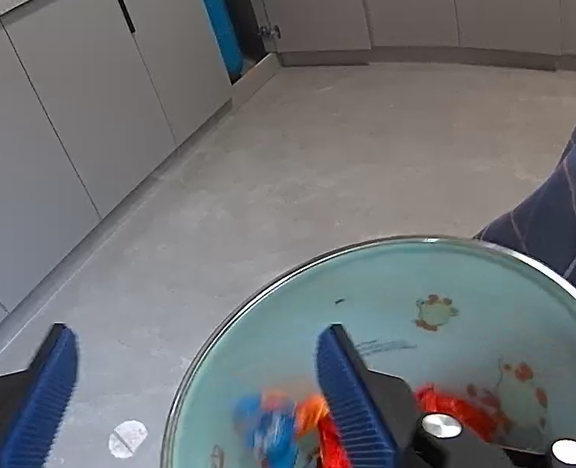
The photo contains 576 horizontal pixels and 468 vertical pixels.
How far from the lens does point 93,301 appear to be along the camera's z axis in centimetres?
115.5

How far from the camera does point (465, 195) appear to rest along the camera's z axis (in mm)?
1190

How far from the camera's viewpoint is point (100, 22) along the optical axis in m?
1.156

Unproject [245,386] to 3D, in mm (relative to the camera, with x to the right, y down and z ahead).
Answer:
(-23, 88, 264)

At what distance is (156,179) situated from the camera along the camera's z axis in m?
1.562

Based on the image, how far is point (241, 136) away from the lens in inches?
66.04

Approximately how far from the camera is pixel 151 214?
1418 millimetres

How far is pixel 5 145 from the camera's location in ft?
3.190

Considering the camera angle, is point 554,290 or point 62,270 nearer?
point 554,290

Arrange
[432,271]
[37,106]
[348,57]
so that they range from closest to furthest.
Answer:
[432,271]
[37,106]
[348,57]

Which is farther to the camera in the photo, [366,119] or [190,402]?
[366,119]

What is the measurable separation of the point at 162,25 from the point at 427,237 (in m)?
1.385

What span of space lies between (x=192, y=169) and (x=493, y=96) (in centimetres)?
110.6

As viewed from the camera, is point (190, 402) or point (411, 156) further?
point (411, 156)

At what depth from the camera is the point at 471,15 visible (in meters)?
1.591

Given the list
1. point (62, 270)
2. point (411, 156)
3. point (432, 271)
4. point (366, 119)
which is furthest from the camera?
point (366, 119)

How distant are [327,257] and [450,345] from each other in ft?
0.361

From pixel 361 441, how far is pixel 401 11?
1.916 m

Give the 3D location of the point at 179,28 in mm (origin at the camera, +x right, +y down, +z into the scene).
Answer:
(-344, -692, 1458)

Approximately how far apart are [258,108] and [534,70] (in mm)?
1136

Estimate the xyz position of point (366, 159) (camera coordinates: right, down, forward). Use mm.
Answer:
(241, -218, 1402)

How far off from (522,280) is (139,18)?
1379 mm

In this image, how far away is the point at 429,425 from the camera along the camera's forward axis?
0.082 meters
